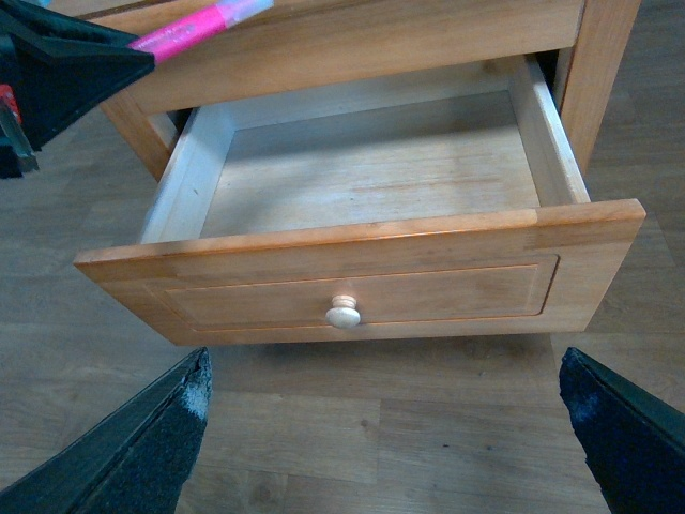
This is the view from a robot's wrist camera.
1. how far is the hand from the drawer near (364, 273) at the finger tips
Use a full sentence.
The Euclidean distance from the gripper fingertips to the drawer is 18.5 cm.
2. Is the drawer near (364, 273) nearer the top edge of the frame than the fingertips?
Yes.
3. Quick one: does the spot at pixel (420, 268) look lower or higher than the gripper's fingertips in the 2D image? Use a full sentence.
In the 2D image, the spot at pixel (420, 268) appears higher than the gripper's fingertips.
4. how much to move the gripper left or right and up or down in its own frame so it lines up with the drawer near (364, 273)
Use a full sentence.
Aligning the claw with the drawer near (364, 273) in the tool frame takes 0.5 cm right and 7.9 cm down.
